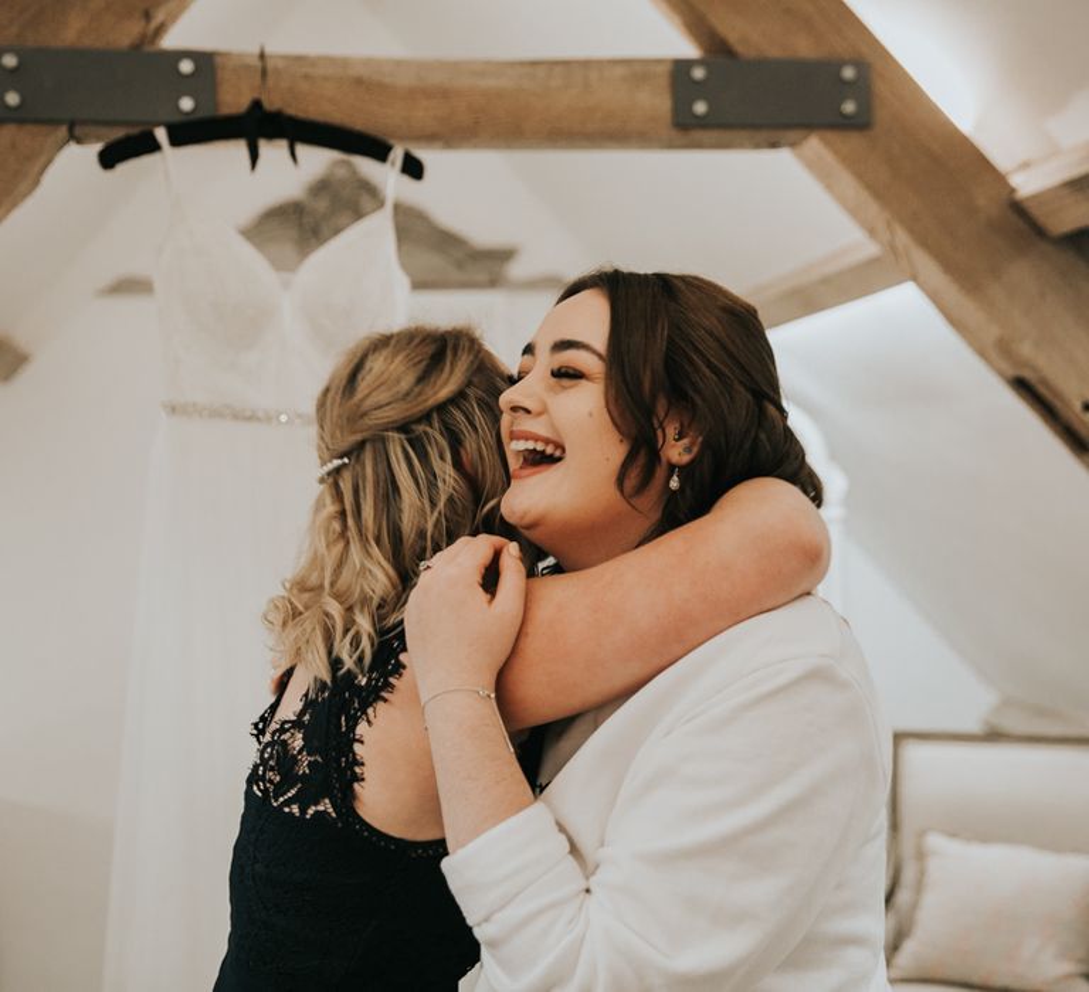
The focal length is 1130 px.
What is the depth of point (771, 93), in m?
1.794
